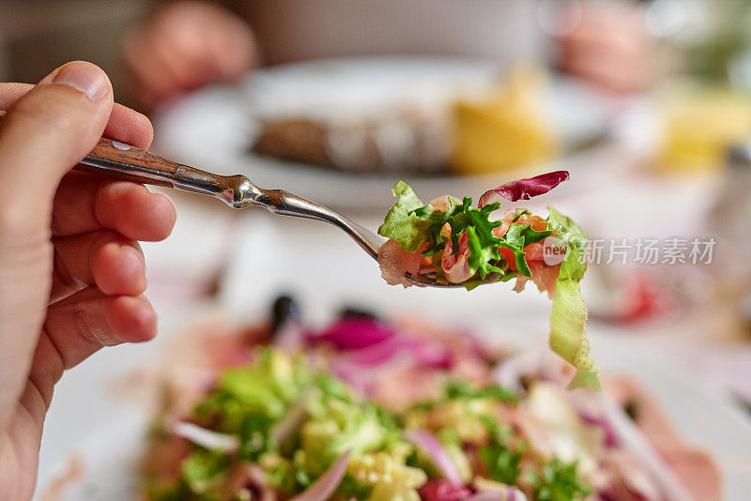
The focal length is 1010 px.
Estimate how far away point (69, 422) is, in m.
0.403
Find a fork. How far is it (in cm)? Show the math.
Position in the image: (225, 192)
Edges: (0, 117), (458, 286)
Apparent span = sqrt((458 - 0)^2 + (286 - 117)^2) = 488 px
Physical span ≈ 13.2 cm
Distance from the camera = focal length * physical span / apparent span = 1010 * 13.2 / 488 = 27.3 cm
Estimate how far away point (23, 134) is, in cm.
24.6
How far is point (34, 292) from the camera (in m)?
0.255
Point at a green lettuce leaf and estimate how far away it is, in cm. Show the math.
Position in the image: (571, 304)
Edges: (561, 214), (578, 387)
Apparent span = sqrt((578 - 561)^2 + (387 - 214)^2) = 174 px
Physical span ≈ 4.7 cm
Distance from the camera = focal length * physical span / apparent span = 1010 * 4.7 / 174 = 27.3 cm
